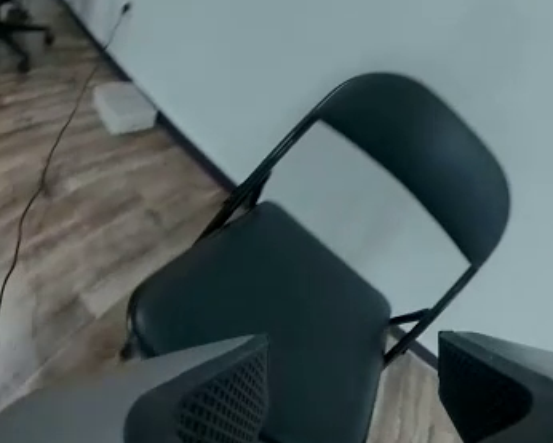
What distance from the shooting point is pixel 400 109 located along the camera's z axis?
0.330 meters

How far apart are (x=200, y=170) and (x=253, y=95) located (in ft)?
1.287

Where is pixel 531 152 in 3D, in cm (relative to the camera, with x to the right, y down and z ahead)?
(67.1, -19.8, 40.0)

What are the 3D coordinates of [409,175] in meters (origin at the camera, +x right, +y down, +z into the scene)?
(0.209, -0.077, 0.340)

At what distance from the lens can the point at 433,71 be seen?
0.475 m

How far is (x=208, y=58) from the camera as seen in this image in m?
0.820

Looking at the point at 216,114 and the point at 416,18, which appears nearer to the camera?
the point at 416,18

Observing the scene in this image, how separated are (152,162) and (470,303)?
4.364 ft

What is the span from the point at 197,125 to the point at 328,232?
2.218 feet

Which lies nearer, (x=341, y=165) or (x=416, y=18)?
(x=416, y=18)

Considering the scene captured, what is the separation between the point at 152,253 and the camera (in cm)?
74.8

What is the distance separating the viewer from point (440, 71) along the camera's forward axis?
1.529ft

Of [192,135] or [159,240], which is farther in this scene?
[192,135]

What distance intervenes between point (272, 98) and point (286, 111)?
6.7cm

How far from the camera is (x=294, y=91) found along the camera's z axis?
71.4cm

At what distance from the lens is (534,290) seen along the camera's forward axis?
0.517 meters

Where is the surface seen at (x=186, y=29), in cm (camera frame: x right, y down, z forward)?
(-39.6, -72.0, 81.8)

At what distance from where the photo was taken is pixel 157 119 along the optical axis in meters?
1.071

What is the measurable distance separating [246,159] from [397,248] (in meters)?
0.641

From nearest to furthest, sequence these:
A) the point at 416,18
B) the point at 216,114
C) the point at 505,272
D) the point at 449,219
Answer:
the point at 449,219, the point at 416,18, the point at 505,272, the point at 216,114

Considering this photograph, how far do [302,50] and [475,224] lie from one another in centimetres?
67.7

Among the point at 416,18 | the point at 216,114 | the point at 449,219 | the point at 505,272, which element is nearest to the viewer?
the point at 449,219

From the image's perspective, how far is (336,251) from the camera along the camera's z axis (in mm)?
891
